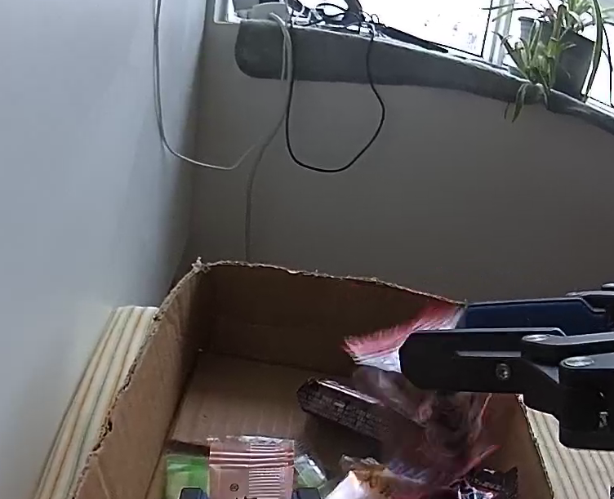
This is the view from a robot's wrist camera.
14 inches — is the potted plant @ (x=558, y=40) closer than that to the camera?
no
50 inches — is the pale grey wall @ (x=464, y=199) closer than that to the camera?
yes
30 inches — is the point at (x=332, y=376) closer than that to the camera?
yes
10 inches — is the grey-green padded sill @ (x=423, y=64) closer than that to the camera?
no
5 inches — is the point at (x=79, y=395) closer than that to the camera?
no
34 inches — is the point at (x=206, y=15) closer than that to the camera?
yes
